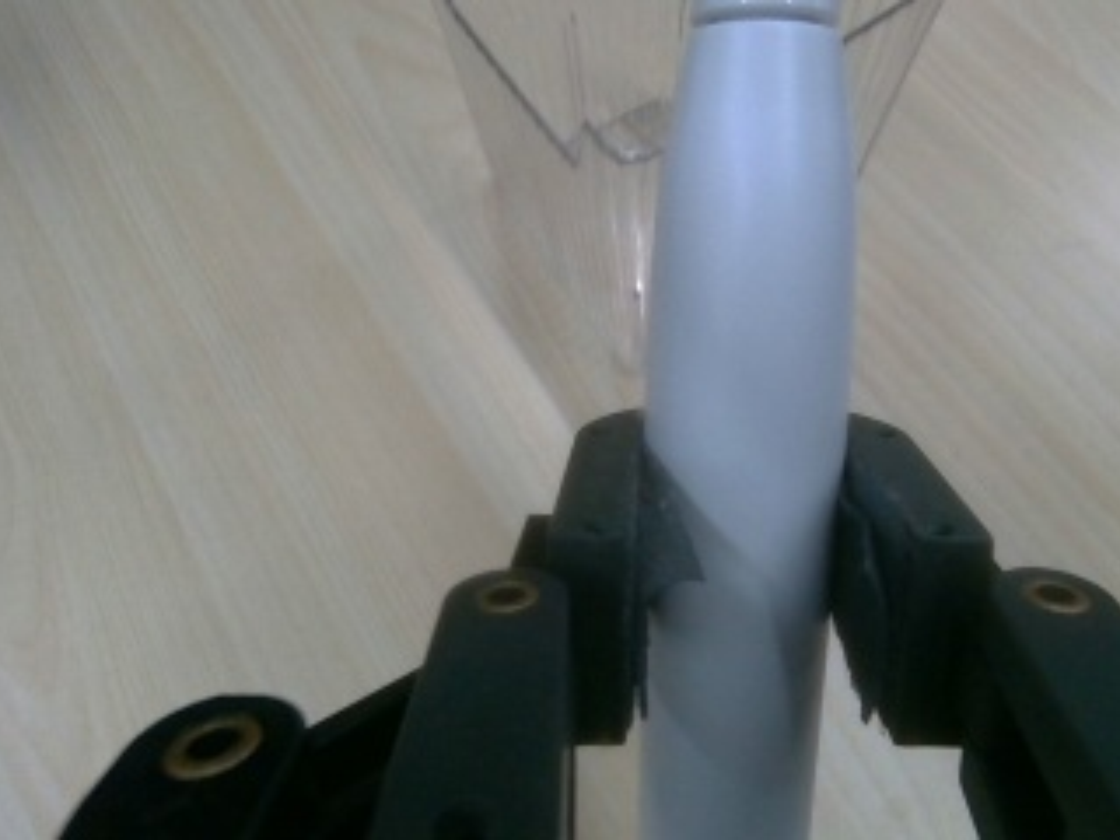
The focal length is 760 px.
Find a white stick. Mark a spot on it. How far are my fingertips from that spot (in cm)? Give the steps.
Where the fingertips would meet: at (723, 464), depth ≈ 11.2 cm
White stick: at (754, 236), depth ≈ 7.5 cm
Ahead = object depth − fingertip depth = 7.5 − 11.2 = -3.7 cm
Right of the fingertips ≈ 0.0 cm
Down from the fingertips ≈ -2.5 cm
Straight-line distance = √(ahead² + right² + down²) = √((-3.7)² + 0.0² + (-2.5)²) = 4.5 cm
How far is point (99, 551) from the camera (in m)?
0.22
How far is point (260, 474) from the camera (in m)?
0.23
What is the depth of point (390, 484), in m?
0.23
